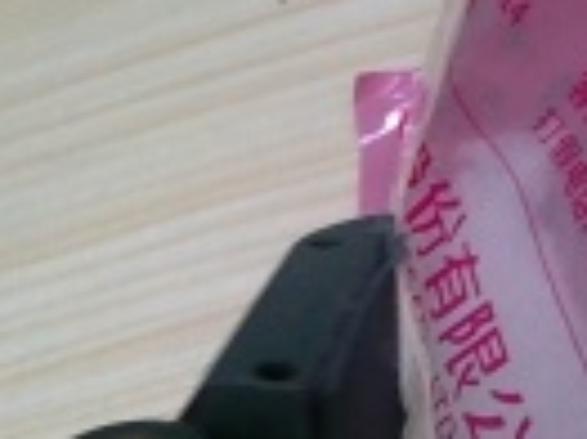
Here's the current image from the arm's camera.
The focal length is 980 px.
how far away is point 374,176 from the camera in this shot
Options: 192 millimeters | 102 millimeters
192 millimeters
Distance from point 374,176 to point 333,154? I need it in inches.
0.5 inches
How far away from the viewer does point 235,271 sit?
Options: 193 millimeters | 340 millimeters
193 millimeters
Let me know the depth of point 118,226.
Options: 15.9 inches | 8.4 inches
8.4 inches
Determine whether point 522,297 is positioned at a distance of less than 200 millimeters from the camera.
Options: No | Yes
Yes
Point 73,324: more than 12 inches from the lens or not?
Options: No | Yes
No
